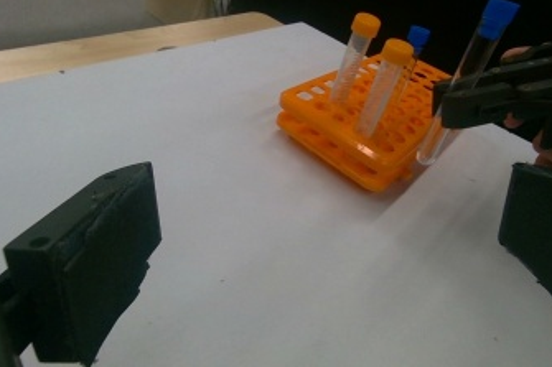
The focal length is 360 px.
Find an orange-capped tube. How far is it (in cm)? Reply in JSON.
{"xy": [364, 25], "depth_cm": 27.7}
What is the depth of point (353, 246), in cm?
27.5
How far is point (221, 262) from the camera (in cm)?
24.0
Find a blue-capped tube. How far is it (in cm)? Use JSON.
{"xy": [501, 9], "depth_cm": 19.7}
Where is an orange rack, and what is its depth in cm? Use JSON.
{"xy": [374, 158], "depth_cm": 28.8}
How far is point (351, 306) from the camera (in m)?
0.236
